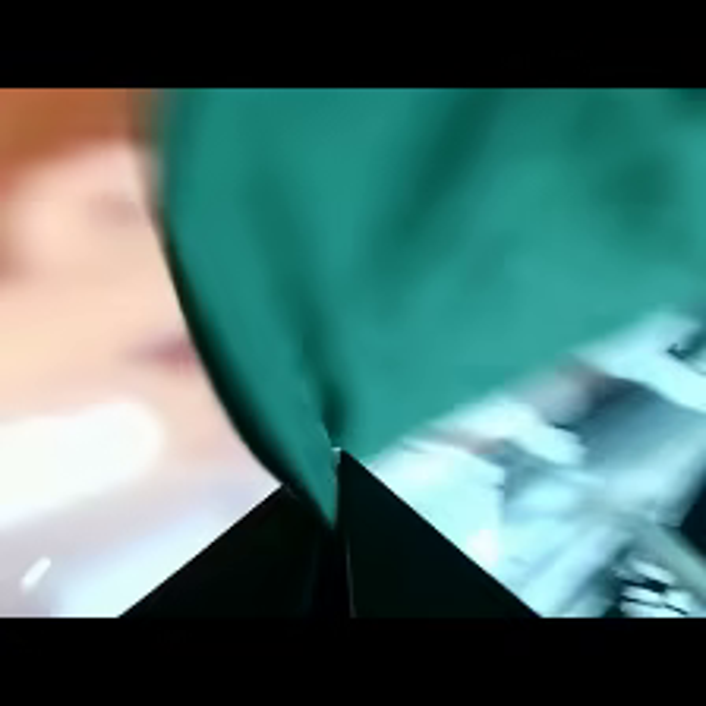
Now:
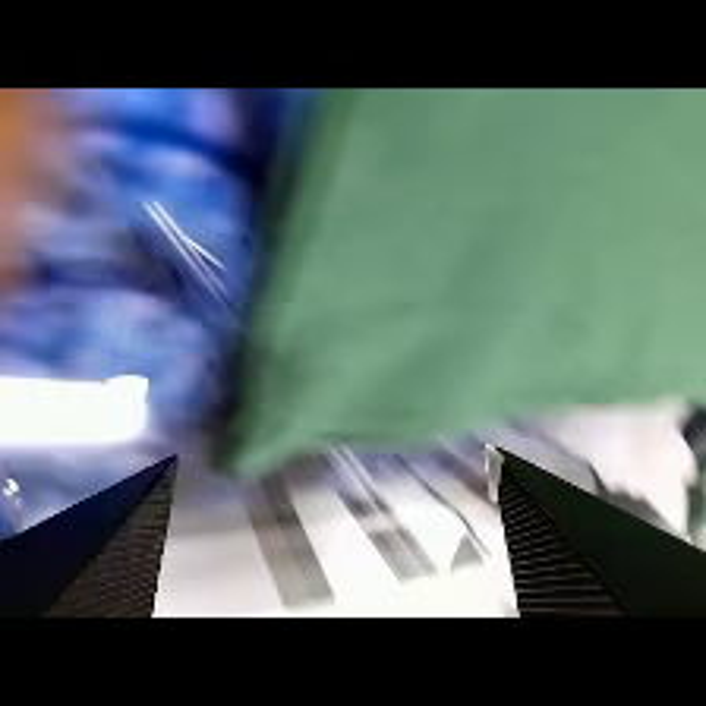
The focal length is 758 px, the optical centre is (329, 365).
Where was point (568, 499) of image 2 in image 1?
on the gripper
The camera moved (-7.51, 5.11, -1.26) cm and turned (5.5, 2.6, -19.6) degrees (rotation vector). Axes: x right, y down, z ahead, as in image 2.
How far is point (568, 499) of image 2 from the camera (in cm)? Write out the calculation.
In image 1: it moves with the camera, so can't triangulate
Estimated depth ≈ 9.6 cm
